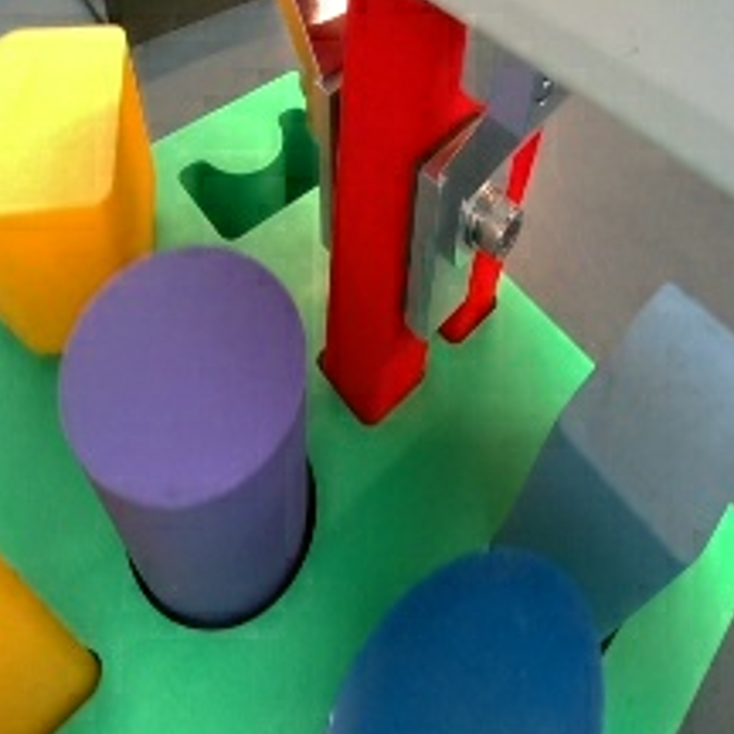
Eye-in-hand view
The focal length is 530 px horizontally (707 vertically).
As far as I can tell, the point at (562, 467) is 11 cm from the camera.
From where the picture was taken, the point at (365, 582) is about 15 cm away.
Comparing how far the point at (35, 134) and the point at (273, 504) are from the camera, the nearer is the point at (273, 504).
In this image, the depth of the point at (287, 208) is roughly 21 cm.
From the lens, the point at (103, 198) is about 13 cm away.
